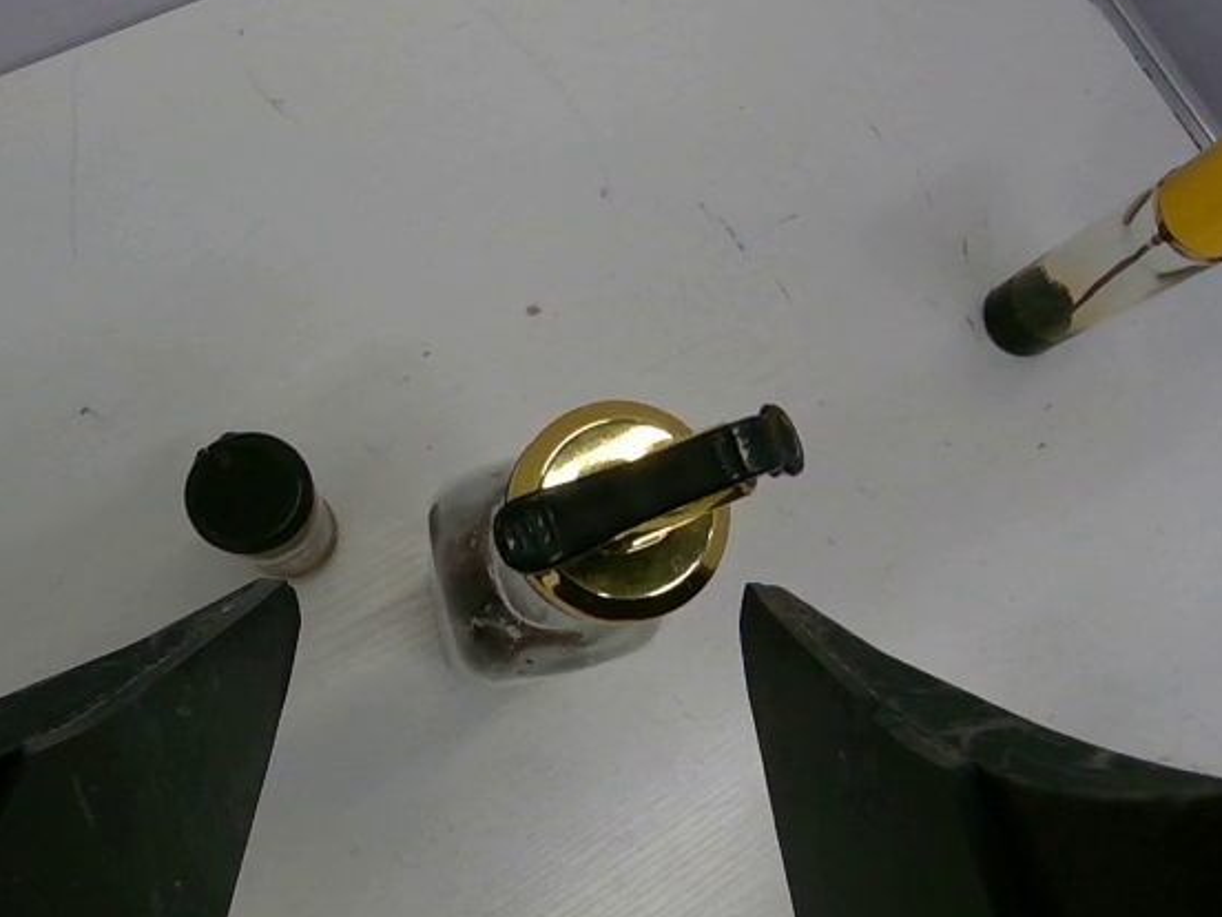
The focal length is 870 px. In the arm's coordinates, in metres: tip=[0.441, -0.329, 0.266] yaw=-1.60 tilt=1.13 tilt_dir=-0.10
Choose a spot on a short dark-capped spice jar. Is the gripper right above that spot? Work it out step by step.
Short dark-capped spice jar: at (257, 503)
Where the gripper would land: (453, 673)
Offset right in the image ≈ -0.069 m
Offset up in the image ≈ 0.049 m
Image right, in the arm's axes = (cos(yaw), sin(yaw)) = (cos(-1.60), sin(-1.60)) = (-0.029, -1.000)
Image up, in the arm's axes = (-sin(yaw), cos(yaw)) = (1.000, -0.029)
Move = offset right × image right + offset up × image up = -0.069 × (-0.029, -1.000) + 0.049 × (1.000, -0.029) = (0.051, 0.068) m
New position = tip + move = (0.441, -0.329) + (0.051, 0.068) = (0.492, -0.261) m
Length of the move = √(0.051² + 0.068²) = 0.085 m
Lined up (within 0.02 m)? 0.085 ≥ 0.02, so no
